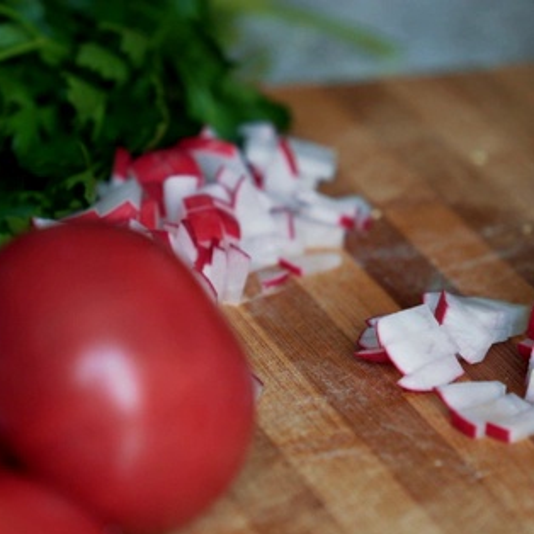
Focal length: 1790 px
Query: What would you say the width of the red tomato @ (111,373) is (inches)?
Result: ~3.0 inches
